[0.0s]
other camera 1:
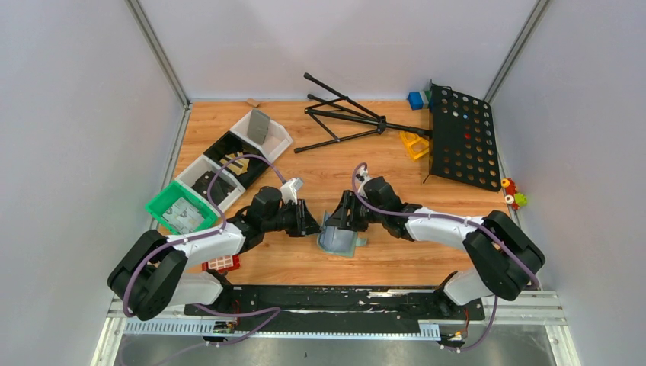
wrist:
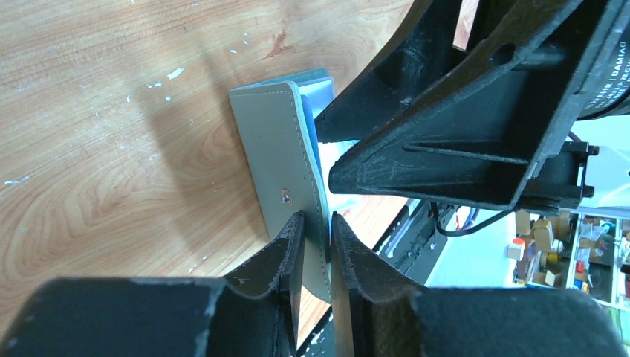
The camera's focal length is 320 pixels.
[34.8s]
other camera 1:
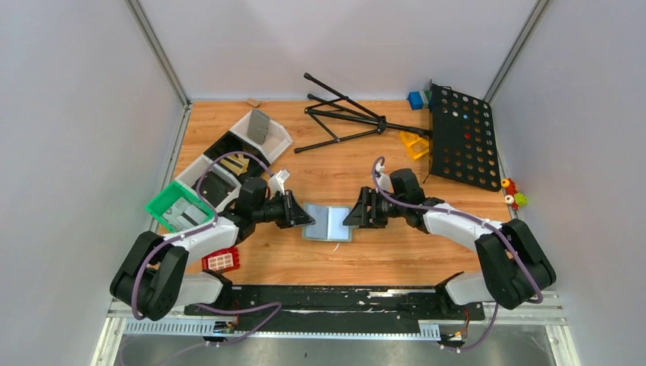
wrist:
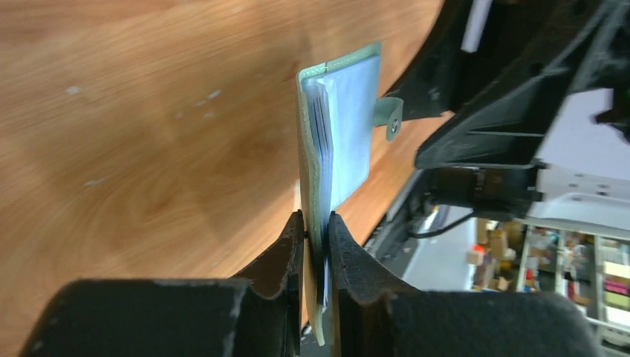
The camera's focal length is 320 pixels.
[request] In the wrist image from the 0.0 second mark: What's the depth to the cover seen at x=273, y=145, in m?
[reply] 0.149
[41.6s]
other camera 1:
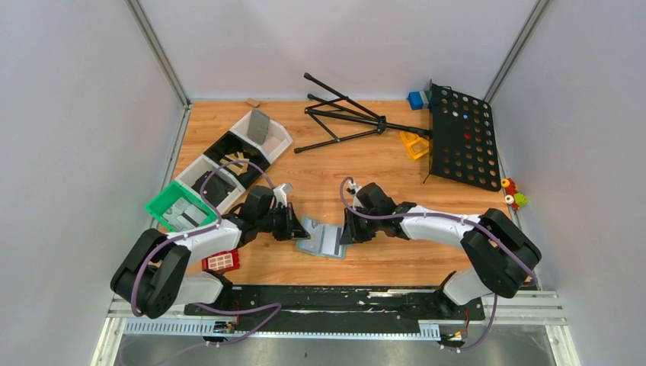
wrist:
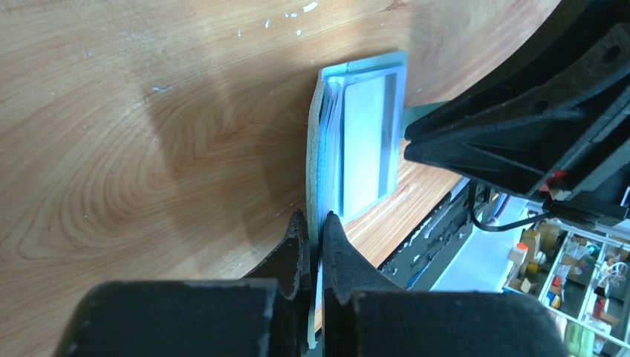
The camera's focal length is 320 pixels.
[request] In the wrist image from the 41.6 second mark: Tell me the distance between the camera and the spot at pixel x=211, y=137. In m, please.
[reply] 0.133
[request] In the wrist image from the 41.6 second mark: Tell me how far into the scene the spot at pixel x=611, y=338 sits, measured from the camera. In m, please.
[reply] 3.495
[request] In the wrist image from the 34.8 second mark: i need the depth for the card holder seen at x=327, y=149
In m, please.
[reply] 0.118
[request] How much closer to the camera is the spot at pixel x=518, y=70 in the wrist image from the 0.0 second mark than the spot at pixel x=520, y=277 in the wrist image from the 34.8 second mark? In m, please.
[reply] 4.015
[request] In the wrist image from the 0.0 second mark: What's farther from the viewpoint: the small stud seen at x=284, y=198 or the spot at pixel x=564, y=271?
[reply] spot at pixel x=564, y=271
